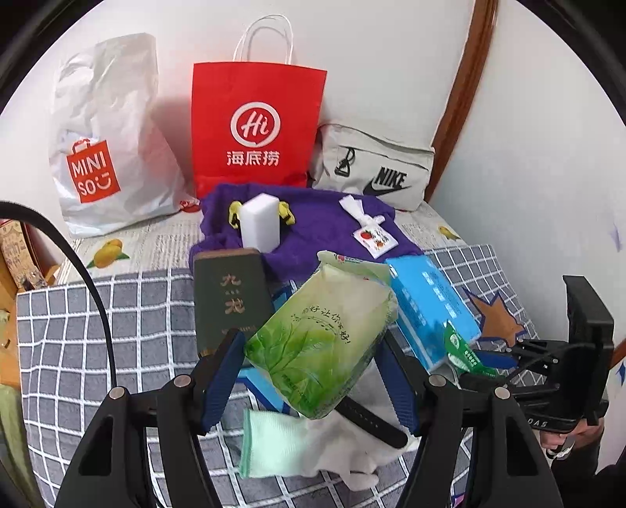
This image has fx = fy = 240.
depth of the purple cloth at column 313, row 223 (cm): 43
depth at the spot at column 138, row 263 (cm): 30
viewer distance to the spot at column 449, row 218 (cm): 71
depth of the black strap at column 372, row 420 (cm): 20
